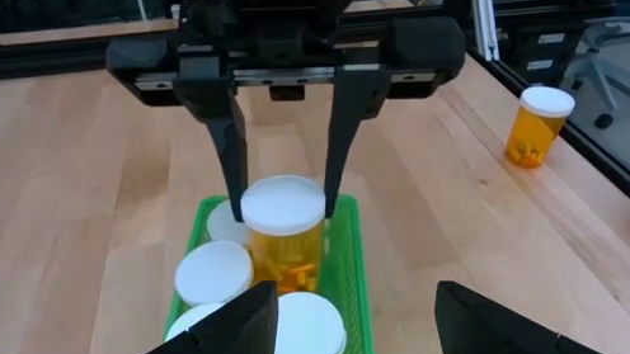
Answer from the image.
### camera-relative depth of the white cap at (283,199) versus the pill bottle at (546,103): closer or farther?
closer

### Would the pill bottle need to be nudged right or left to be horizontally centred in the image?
left

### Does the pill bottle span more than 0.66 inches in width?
yes

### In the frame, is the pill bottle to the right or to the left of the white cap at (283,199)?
right

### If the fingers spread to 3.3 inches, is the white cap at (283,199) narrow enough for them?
yes

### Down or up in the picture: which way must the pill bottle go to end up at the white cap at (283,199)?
down

